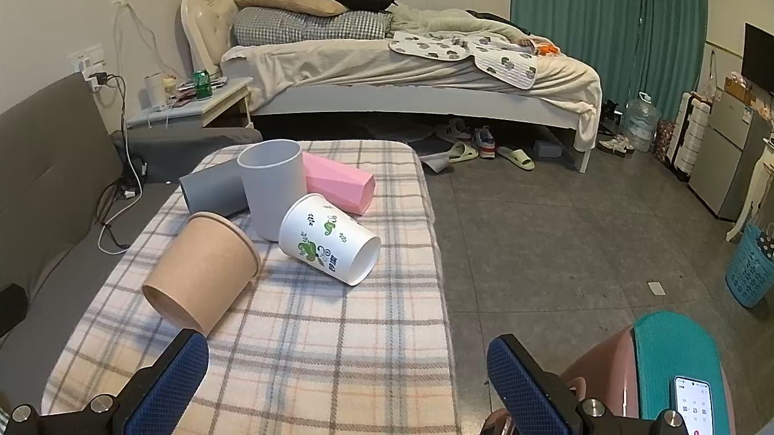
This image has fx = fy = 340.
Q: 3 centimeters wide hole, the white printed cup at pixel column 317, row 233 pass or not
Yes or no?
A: No.
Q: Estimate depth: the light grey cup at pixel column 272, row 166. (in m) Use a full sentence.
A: The light grey cup at pixel column 272, row 166 sits 0.319 meters from the camera.
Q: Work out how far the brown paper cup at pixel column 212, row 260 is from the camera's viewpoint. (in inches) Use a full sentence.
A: The z-distance from the camera to the brown paper cup at pixel column 212, row 260 is 10.4 inches.
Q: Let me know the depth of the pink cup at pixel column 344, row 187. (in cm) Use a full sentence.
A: The pink cup at pixel column 344, row 187 appears at a camera distance of 39.6 centimeters.
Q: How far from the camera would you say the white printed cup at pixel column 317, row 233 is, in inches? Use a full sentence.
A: Measured from the camera, the white printed cup at pixel column 317, row 233 is 12.1 inches away.
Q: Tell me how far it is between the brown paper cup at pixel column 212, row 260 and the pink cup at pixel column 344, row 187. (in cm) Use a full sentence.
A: The distance of the brown paper cup at pixel column 212, row 260 from the pink cup at pixel column 344, row 187 is about 18.8 centimeters.
